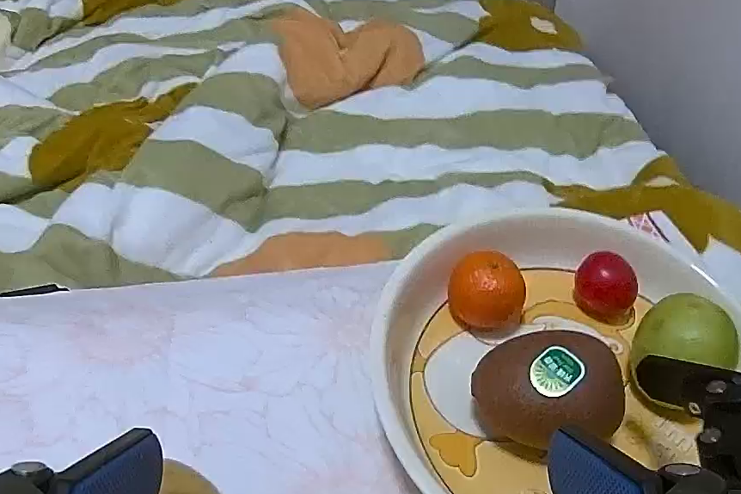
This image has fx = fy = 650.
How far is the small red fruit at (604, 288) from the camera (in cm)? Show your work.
True size ≈ 3.3 cm
Edges: (591, 314), (621, 255)
Size in the image = sqrt((621 - 591)^2 + (314 - 255)^2) = 66 px
Distance from the camera = focal length * true size / size in the image = 650 * 3.3 / 66 = 32.5 cm
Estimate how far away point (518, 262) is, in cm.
32.3
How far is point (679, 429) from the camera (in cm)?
26.9
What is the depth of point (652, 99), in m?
0.983
